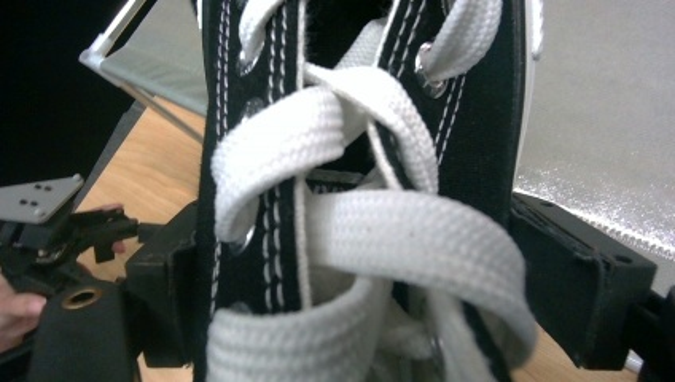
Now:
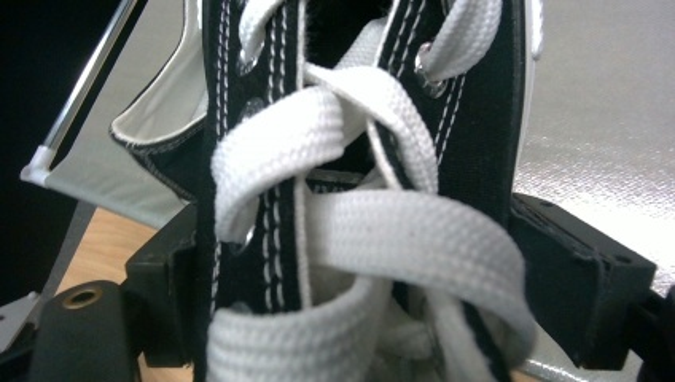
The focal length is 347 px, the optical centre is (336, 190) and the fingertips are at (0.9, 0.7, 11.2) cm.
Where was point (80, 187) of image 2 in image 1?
[132, 72]
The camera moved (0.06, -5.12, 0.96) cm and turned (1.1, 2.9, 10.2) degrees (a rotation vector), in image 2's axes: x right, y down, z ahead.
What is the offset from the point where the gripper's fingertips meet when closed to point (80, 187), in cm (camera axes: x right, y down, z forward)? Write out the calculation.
In image 1: (132, 72)
Lens distortion: small
With the camera's turn undone = (132, 72) rotated by (-1.1, -2.9, -10.2) degrees = (91, 116)
Disparity in y = 116 - 187 = -71 px
Pixels from centre = 116 - 190 = -74 px
Depth = (focal length * move down - pixels from centre * move ahead) / disparity = (347 * (-5.12) - (-74) * 0.96) / (-71) = (-1776.64 - (-71.04)) / (-71) = -1705.6 / (-71) = 24.0 cm
Right of the camera: about -17.9 cm
Down from the camera: about -0.2 cm
From the fingertips = (right, down, depth) - fingertips = (-17.9, -0.2, 24.0) - (0.9, 0.7, 11.2) = (-18.8, -0.9, 12.8) cm
Would the fingertips close on that exact spot? no
